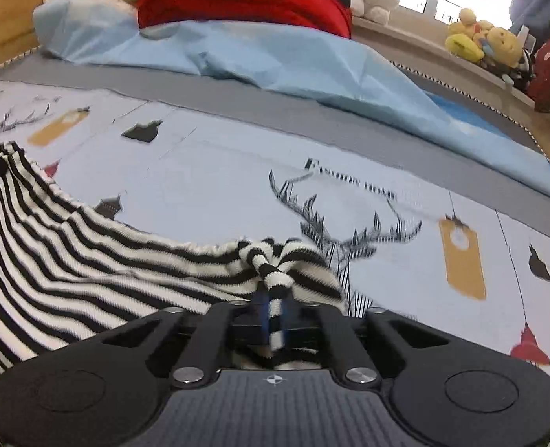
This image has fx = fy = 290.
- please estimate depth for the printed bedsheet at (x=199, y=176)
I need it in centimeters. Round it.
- Close to 32 centimeters.
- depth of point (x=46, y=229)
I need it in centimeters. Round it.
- Somewhere near 19 centimeters.
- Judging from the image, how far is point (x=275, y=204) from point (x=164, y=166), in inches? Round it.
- That's roughly 6 inches.
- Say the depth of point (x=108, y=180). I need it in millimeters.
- It's 298 millimeters away.
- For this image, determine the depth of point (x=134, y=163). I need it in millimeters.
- 326 millimeters.
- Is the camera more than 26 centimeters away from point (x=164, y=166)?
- yes
